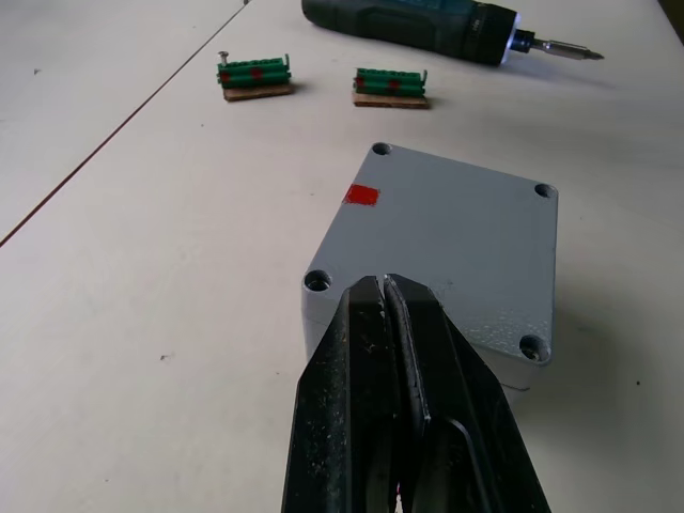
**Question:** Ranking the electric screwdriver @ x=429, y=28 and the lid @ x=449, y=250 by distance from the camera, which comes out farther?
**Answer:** Of the electric screwdriver @ x=429, y=28 and the lid @ x=449, y=250, the camera is farther from the electric screwdriver.

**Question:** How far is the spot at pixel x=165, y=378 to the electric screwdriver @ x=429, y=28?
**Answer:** A string stretched from the spot at pixel x=165, y=378 to the electric screwdriver @ x=429, y=28 would measure 11.0 inches.

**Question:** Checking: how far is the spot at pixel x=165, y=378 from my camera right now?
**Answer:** The spot at pixel x=165, y=378 has a depth from the camera of 6.1 inches.

